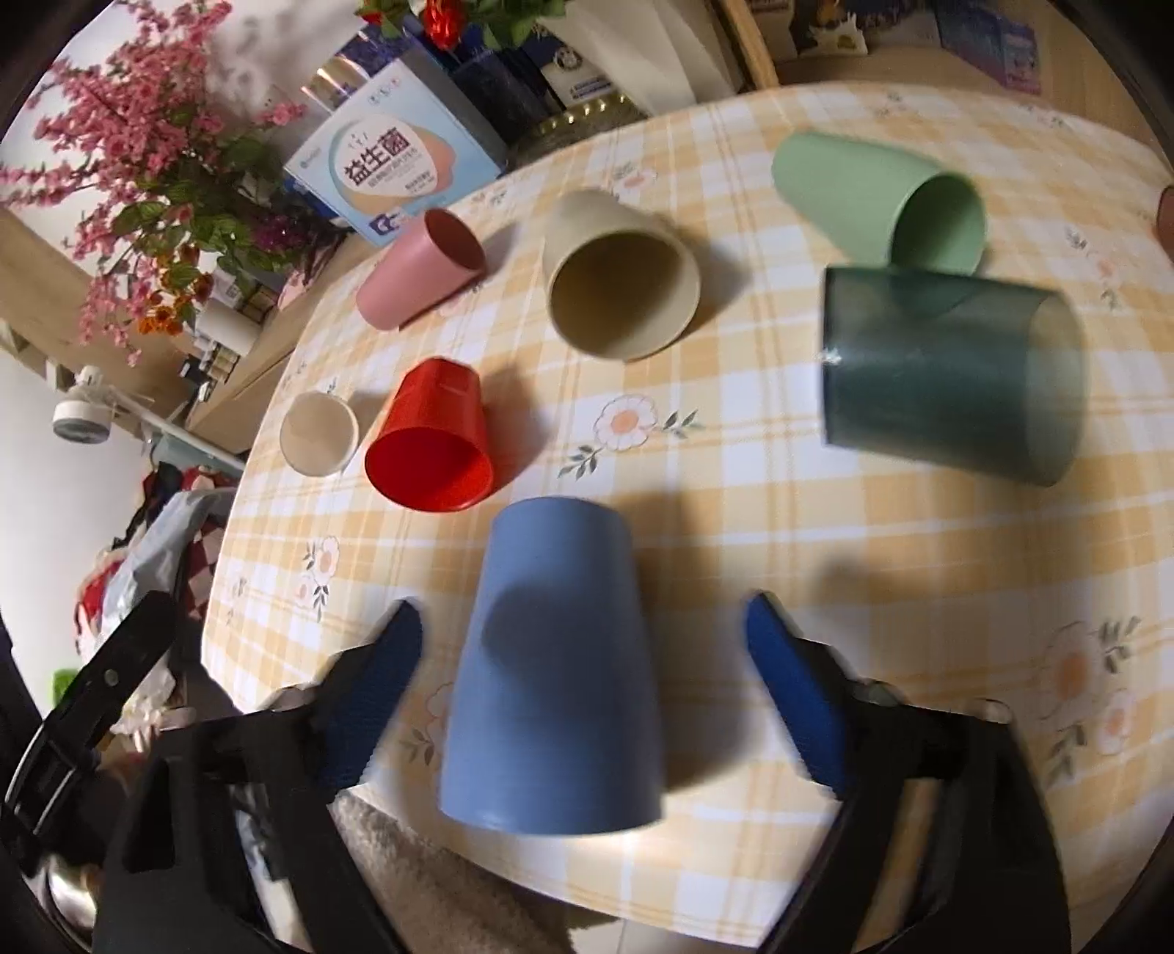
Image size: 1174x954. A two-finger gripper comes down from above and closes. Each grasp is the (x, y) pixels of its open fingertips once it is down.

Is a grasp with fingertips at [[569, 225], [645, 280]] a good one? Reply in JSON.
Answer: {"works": false, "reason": "too_narrow"}

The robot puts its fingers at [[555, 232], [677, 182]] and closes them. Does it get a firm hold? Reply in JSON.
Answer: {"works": false, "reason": "slips"}

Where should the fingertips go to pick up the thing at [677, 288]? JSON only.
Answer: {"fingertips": [[538, 277], [677, 217]]}

